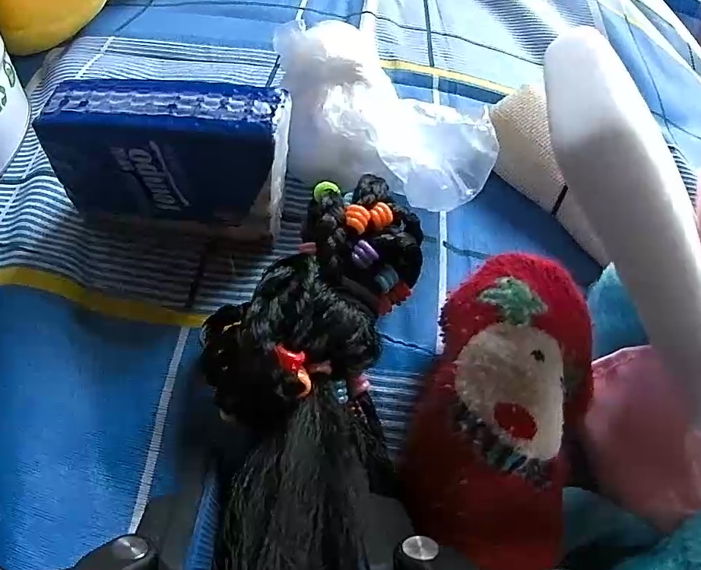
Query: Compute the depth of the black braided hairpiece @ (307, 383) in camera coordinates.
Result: ~10.7cm.
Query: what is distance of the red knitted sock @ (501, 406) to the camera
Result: ~9.8cm.
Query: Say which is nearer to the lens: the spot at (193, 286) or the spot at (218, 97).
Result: The spot at (218, 97).
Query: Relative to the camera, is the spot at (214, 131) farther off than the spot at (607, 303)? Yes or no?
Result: No.
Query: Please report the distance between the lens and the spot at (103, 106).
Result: ~11.0cm.
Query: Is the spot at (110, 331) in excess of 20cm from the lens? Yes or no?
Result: No.
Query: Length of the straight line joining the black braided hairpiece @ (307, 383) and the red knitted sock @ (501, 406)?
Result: ~4.5cm.
